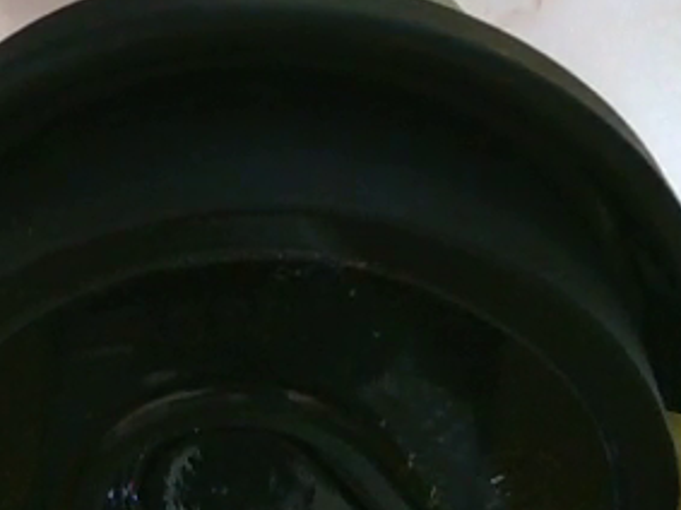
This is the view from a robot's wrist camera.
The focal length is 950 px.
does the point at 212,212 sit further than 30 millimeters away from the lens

Yes.

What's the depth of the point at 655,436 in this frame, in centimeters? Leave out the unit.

7.9

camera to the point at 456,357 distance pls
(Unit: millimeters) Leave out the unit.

77

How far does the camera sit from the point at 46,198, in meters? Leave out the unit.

0.071

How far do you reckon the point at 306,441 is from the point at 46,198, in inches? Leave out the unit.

1.1

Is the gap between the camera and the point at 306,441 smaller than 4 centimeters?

No.

